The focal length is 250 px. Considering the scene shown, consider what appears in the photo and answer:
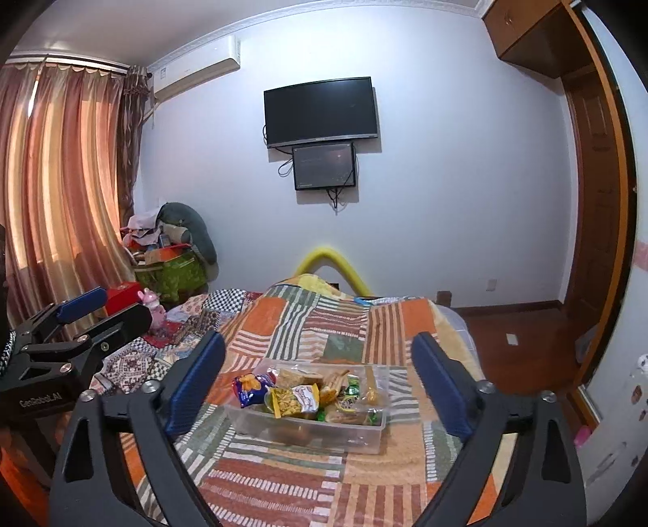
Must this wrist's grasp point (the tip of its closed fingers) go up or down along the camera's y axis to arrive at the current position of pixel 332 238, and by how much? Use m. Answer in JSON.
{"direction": "up", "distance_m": 0.244}

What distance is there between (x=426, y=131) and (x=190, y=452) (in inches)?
71.91

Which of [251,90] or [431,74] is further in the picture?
[251,90]

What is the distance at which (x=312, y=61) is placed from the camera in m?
1.29

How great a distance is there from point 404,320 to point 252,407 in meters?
0.56

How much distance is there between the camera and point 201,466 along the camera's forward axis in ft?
0.91

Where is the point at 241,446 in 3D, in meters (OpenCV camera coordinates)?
(-0.127, 0.296, 0.328)

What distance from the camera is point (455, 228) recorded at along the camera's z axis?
1.49 meters

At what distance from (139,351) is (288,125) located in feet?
4.92

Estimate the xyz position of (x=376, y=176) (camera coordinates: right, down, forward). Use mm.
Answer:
(380, -589, 1489)

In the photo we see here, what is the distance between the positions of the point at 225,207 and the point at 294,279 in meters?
1.05

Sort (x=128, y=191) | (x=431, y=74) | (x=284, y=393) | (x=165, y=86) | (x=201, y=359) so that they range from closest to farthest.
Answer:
1. (x=201, y=359)
2. (x=284, y=393)
3. (x=431, y=74)
4. (x=165, y=86)
5. (x=128, y=191)

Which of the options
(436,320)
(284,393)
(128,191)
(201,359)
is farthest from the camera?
(128,191)

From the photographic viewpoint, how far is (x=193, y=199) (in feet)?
5.79

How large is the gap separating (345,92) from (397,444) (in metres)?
1.69

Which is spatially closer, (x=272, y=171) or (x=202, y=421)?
(x=202, y=421)

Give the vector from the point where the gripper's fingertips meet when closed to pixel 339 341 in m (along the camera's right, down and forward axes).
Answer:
(0.062, 0.170, 0.569)

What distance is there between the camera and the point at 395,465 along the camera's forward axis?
261 mm

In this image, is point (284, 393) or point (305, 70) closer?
point (284, 393)

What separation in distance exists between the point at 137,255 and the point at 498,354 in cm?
256.4

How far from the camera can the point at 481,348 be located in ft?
4.14

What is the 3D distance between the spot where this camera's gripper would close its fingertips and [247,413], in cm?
29.3

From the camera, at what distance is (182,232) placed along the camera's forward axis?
5.414 ft

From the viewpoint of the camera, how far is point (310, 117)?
4.500ft

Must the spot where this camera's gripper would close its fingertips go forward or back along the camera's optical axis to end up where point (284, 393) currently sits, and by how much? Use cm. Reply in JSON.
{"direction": "forward", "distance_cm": 22.9}

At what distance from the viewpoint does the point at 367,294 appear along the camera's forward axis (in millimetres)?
1724

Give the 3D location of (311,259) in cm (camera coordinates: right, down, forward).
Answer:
(-4.1, -6.8, 171.1)
